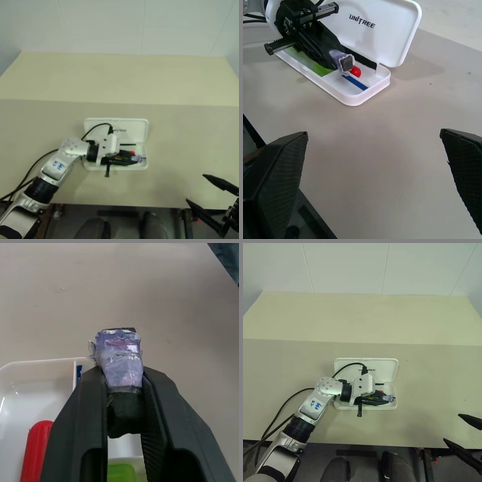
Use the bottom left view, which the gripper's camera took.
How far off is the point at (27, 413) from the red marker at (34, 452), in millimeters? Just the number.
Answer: 34
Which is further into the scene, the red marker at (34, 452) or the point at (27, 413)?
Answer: point at (27, 413)
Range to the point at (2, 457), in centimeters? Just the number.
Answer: 12.5
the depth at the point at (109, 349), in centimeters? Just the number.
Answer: 9.5
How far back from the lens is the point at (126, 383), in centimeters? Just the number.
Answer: 8.3
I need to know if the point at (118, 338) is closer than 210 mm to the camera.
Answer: Yes
